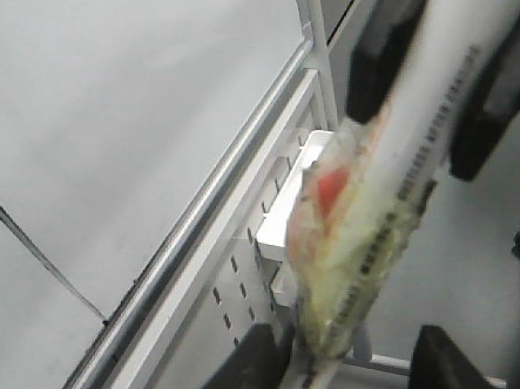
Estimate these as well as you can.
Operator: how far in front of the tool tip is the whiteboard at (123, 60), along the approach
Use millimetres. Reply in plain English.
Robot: The approach depth from the fingertips to the whiteboard at (123, 60) is about 292 millimetres.
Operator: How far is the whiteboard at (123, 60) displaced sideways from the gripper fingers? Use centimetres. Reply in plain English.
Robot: The side-to-side move that centers the gripper on the whiteboard at (123, 60) is 13.9 centimetres left.
